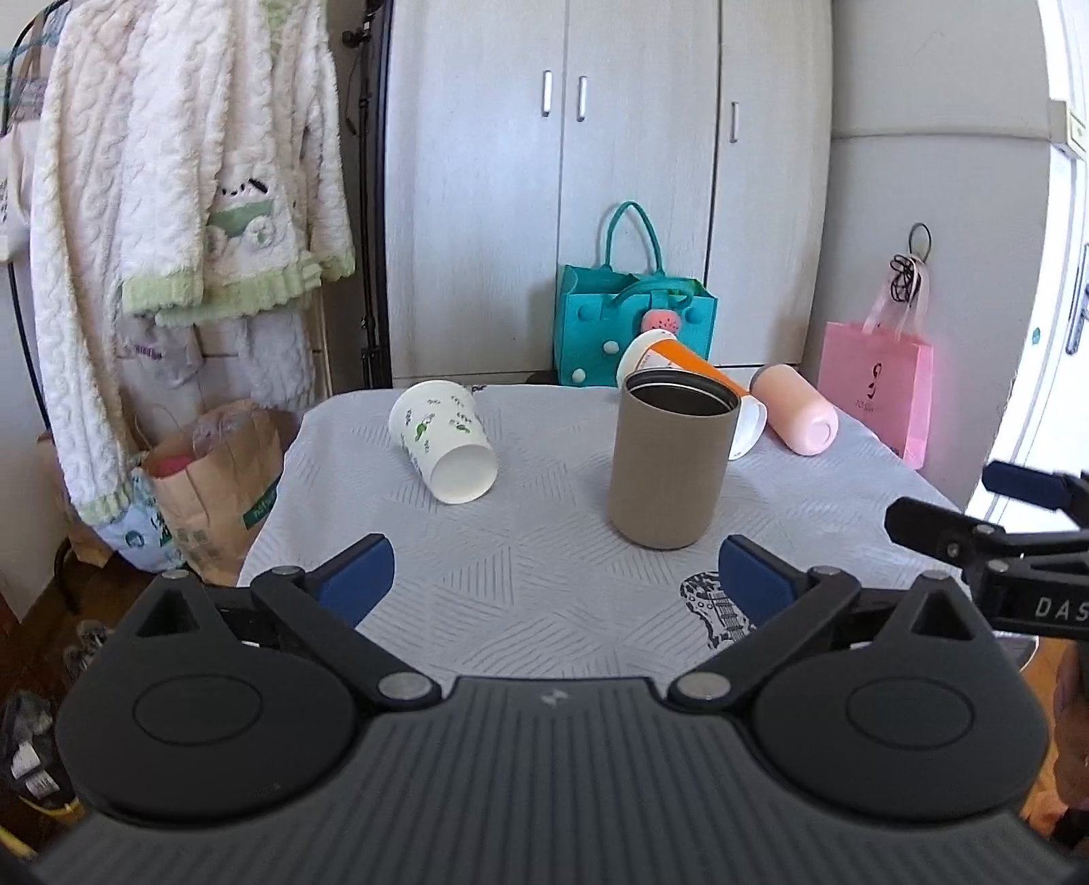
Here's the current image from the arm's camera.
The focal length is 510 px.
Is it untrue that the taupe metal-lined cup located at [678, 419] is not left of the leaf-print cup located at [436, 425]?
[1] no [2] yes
1
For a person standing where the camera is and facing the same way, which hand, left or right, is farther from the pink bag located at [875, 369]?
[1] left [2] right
1
